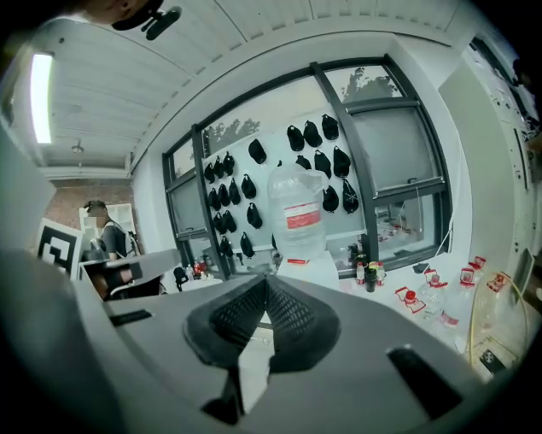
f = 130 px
**Question:** When you look at this photo, can you tell me which of the two, the bottle @ (299, 214) or the spot at (257, 130), is positioned farther away from the camera that took it?
**Answer:** spot at (257, 130)

**Question:** depth from camera for the spot at (335, 197)
Measure in centimetres. A rough figure will do. Number only.
**Answer:** 102

**Question:** Can you see whether the spot at (277, 196) or the spot at (193, 247) is farther from the camera?
**Answer:** spot at (193, 247)

**Question:** What's the distance between the bottle @ (299, 214) and the spot at (277, 196)? Measure in centimetres. A rough figure will do. Number only.
**Answer:** 13

